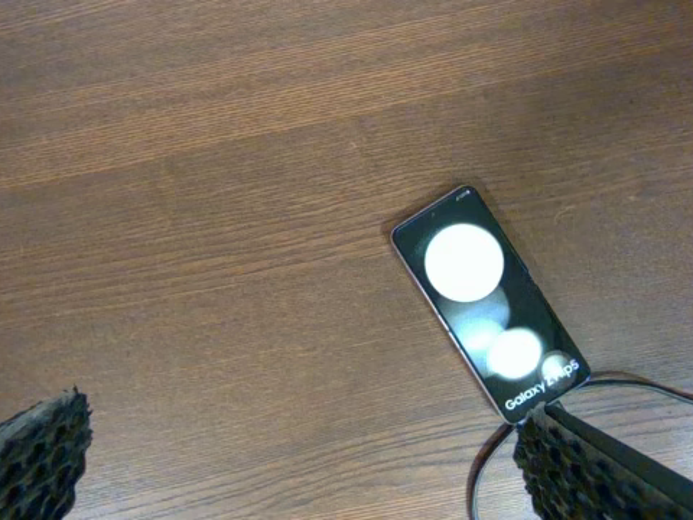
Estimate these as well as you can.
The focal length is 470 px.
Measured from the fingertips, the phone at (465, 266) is 10.4 inches away.
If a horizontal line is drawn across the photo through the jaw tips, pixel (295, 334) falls above it.
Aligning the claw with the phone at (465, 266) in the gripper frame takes 4.3 inches right and 3.1 inches down.
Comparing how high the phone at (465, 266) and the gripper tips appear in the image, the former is higher.
